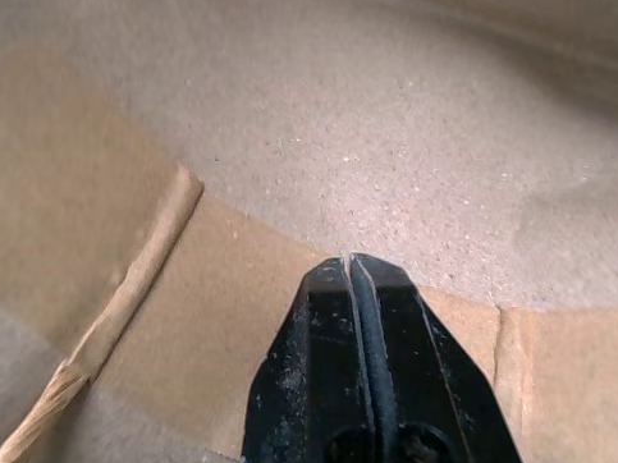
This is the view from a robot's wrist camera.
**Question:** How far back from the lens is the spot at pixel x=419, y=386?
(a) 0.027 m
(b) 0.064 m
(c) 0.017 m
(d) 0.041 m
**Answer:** b

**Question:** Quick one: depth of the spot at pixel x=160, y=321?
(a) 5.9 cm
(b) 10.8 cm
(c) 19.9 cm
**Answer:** b

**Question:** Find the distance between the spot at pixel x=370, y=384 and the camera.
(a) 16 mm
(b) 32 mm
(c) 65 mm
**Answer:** c

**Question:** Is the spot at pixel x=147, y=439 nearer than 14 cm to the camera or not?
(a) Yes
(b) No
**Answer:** a

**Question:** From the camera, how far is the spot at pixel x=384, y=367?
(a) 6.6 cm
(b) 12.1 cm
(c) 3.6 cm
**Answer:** a

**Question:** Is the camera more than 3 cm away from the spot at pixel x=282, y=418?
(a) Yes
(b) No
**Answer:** a

